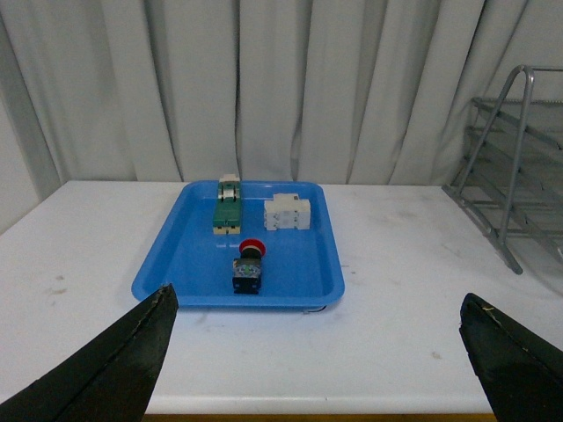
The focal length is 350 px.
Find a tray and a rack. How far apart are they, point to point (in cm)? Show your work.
Tray: at (193, 255), depth ≈ 53.4 cm
Rack: at (515, 176), depth ≈ 50.9 cm
Difference across the image ≈ 48.9 cm
Depth difference = 53.4 - 50.9 = 2.5 cm
Distance = sqrt(difference across the image^2 + depth difference^2) = sqrt(48.9^2 + 2.5^2) = 49.0 cm
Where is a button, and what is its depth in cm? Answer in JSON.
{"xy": [248, 268], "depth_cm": 46.0}
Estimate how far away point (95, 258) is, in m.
0.524
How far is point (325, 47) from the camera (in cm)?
58.0
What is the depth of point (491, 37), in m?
0.574
